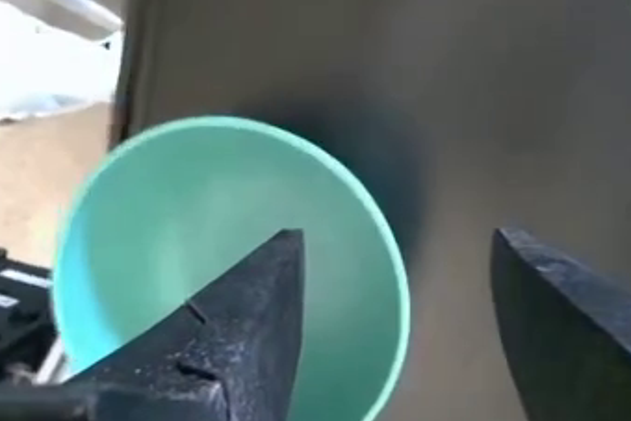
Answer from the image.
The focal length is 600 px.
From the jaws, how far left or right is the small round green plastic bowl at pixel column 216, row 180? Answer in a sentence.
Answer: The sideways correction needed to align the end effector with the small round green plastic bowl is 7.5 centimeters to the left.
What forward distance along the gripper's axis separates the fingertips from the small round green plastic bowl? Answer in a sentence.
Answer: Only counting the approach direction, the small round green plastic bowl is forward of the fingertip plane by 15.9 centimeters.
